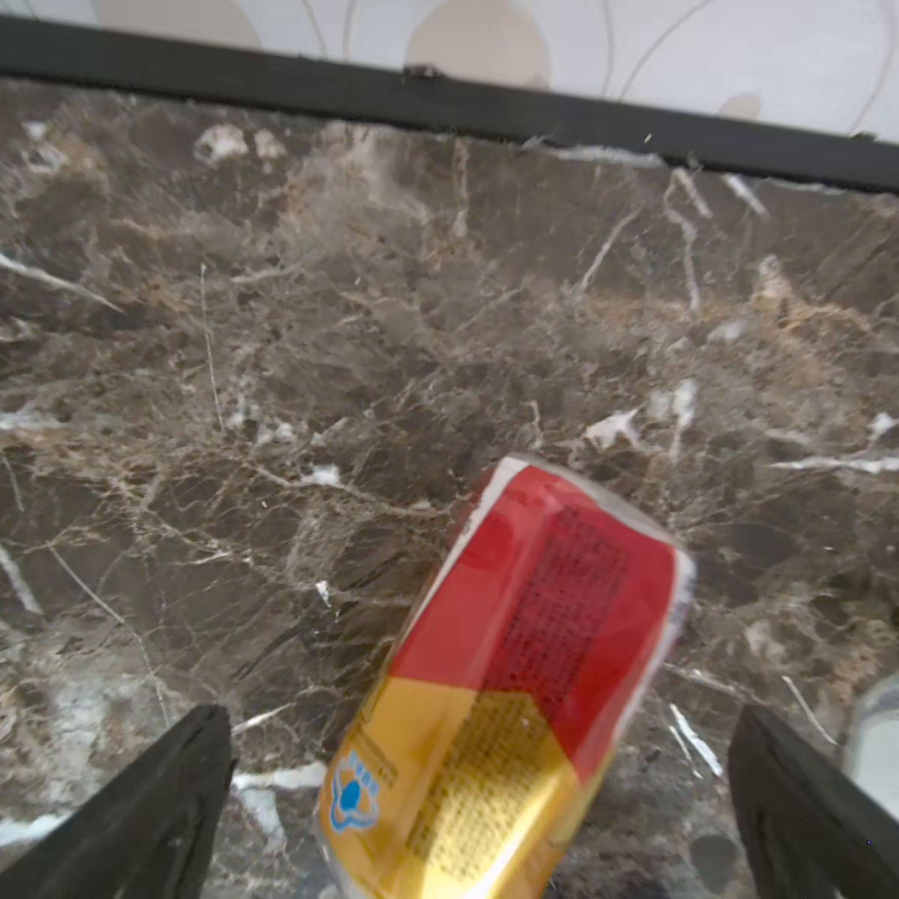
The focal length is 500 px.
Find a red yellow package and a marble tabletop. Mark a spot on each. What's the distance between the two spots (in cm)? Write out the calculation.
Red yellow package: at (514, 661), depth ≈ 10.7 cm
Marble tabletop: at (233, 350), depth ≈ 16.2 cm
Difference in the image plane ≈ 11.3 cm
Depth difference = 16.2 − 10.7 = 5.5 cm
Total distance = √(difference in the image plane² + depth difference²) = √(11.3² + 5.5²) = 12.6 cm
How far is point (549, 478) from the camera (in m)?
0.12
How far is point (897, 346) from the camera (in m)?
0.19
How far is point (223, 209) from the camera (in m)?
0.17
